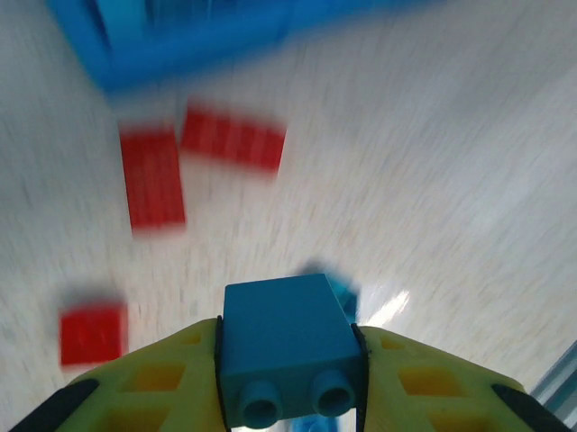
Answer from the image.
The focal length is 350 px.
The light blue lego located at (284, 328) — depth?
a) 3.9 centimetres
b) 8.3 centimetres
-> b
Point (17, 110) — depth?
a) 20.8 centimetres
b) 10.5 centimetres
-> a
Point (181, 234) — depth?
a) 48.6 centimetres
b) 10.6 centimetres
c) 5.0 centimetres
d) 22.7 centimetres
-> d
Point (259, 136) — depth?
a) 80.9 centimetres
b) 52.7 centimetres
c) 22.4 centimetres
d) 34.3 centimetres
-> c
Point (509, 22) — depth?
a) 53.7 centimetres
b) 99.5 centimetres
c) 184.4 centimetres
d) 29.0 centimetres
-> d
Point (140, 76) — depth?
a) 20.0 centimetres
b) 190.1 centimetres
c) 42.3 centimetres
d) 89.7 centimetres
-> a
